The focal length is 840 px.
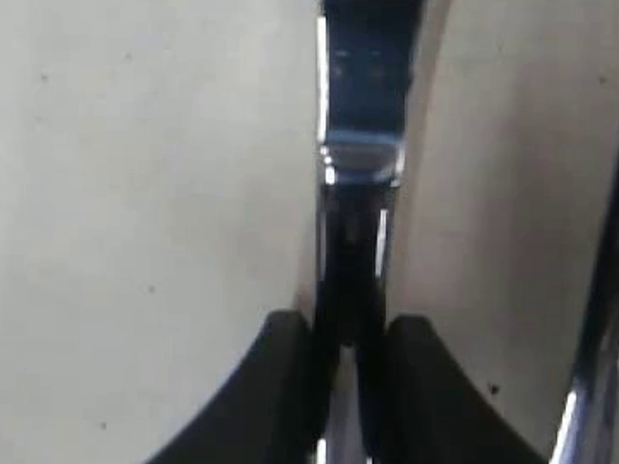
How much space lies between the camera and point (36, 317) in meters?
0.142

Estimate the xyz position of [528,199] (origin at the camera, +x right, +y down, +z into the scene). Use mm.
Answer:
(32, -5, 123)

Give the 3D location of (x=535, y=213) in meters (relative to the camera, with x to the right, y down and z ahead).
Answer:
(0.033, -0.003, 0.123)

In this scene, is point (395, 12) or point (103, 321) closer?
point (395, 12)

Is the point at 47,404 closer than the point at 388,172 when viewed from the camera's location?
No

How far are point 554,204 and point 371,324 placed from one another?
0.107 ft

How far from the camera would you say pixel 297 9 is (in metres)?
0.120

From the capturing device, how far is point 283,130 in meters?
0.126

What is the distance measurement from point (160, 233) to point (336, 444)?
0.043 m

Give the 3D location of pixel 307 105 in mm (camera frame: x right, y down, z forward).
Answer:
(0, -19, 124)

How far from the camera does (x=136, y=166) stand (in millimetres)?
131

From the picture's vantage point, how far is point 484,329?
0.129m

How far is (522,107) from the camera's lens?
119mm

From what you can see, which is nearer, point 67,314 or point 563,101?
point 563,101

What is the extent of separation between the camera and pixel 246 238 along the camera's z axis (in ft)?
0.431

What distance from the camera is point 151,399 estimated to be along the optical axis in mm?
142

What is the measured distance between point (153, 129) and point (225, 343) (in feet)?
0.118

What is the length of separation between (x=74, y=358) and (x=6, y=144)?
37 mm

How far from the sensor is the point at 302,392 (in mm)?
100
